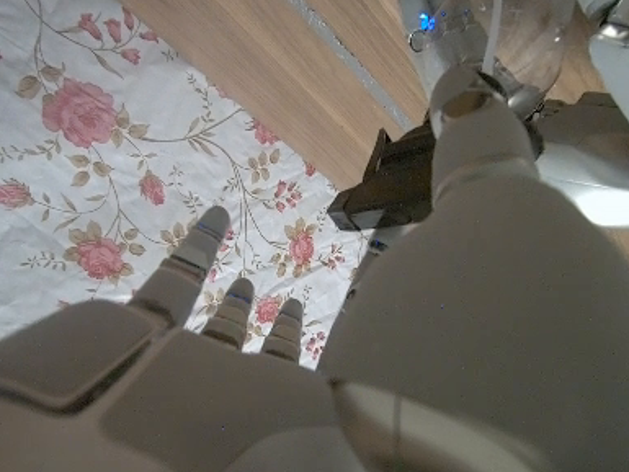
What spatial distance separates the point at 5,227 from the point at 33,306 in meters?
0.10

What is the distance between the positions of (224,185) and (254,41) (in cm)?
22.8

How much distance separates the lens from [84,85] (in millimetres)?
490

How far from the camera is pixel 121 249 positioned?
53.2 cm

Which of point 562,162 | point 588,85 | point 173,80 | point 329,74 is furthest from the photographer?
point 173,80

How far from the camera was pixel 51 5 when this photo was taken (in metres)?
0.47

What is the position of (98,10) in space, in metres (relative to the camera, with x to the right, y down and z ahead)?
(-0.279, -0.266, 0.492)

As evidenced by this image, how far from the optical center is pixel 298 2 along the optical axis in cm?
34.7

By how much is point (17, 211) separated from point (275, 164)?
372 millimetres

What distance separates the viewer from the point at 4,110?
0.45 metres

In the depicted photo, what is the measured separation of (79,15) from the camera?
0.48 metres

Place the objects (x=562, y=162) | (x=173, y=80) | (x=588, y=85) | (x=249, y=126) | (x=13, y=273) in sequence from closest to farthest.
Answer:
(x=562, y=162)
(x=588, y=85)
(x=13, y=273)
(x=173, y=80)
(x=249, y=126)

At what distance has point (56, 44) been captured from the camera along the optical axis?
1.546 feet

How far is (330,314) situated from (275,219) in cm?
22.4

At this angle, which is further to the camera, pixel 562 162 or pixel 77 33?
pixel 77 33

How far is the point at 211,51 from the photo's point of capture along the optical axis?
0.49 meters

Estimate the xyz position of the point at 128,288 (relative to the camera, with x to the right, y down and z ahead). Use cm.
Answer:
(-28.1, 7.4, 54.0)

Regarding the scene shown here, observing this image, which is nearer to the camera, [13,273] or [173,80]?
[13,273]

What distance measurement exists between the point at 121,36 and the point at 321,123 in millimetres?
286

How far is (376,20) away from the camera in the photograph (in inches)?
12.71

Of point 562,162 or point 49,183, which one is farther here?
point 49,183

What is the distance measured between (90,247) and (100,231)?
25mm

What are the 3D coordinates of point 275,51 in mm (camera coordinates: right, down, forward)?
(-44, -190, 427)
